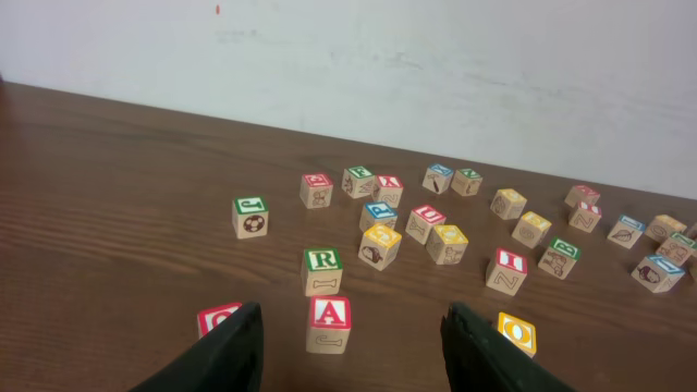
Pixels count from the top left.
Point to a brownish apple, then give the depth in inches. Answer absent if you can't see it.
absent
What's the distance from my viewpoint to the surface at (331, 168) (inches)? Roughly is fine.
20 inches.
How much further from the camera does the surface at (325, 34) appear to be than the surface at (588, 268) (inches)? Roughly is fine.
5 inches.
